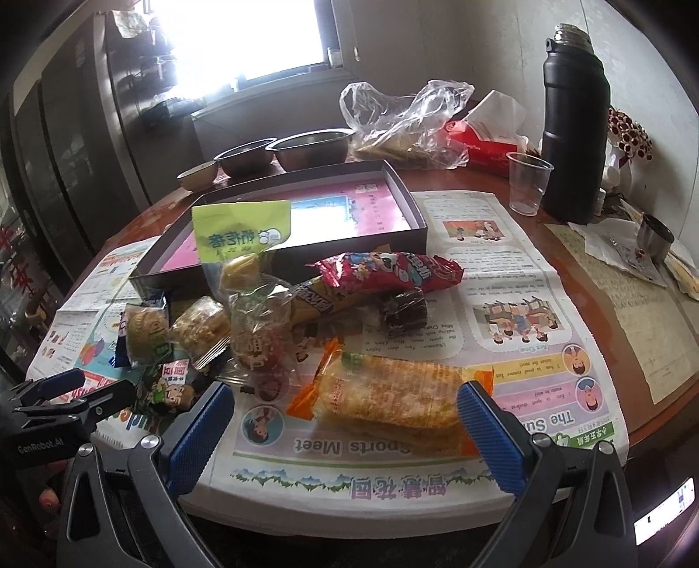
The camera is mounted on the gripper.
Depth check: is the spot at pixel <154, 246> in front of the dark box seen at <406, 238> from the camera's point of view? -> Nope
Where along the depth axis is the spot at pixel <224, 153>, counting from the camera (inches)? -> 23.0 in
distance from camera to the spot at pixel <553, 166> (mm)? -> 229 mm
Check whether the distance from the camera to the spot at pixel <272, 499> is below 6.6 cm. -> Nope
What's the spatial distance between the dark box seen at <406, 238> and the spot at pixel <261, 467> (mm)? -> 187 mm
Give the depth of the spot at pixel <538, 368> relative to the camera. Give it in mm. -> 142 mm
